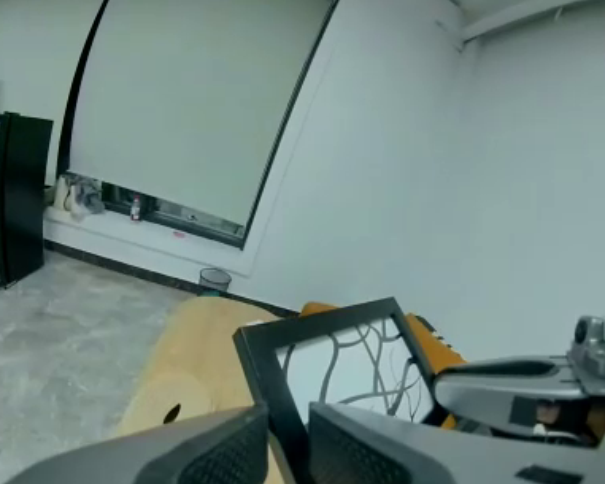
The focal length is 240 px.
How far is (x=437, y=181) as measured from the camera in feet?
5.42

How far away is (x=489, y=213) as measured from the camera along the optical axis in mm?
1118

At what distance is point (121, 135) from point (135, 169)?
290 mm

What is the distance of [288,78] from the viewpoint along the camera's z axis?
1.57 m

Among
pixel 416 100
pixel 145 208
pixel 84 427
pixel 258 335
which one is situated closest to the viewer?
pixel 258 335

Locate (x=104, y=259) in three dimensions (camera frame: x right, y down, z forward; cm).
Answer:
(-154.0, 8.2, 151.9)

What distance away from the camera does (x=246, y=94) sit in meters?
1.56

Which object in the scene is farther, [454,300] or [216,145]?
[216,145]

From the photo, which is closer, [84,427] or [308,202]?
[84,427]

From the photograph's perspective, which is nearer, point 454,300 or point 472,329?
point 472,329

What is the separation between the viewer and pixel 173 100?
150.6cm

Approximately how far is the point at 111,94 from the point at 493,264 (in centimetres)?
268.6

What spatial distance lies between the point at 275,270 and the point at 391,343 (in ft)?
5.29

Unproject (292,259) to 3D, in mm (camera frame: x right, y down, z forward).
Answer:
(-69, 126, 1737)

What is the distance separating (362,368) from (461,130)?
2.02m

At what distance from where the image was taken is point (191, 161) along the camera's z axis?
1.63m

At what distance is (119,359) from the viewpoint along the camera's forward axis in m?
0.90

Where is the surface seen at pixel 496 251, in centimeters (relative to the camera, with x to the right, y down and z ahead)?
(95.0, 1.3, 102.0)

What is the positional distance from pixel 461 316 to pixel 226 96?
2.00 metres

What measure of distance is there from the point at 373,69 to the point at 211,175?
135.2 centimetres

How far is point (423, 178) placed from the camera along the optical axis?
5.501 feet

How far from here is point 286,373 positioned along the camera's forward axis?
108 millimetres

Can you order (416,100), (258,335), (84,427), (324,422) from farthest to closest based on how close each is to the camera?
(416,100)
(84,427)
(258,335)
(324,422)
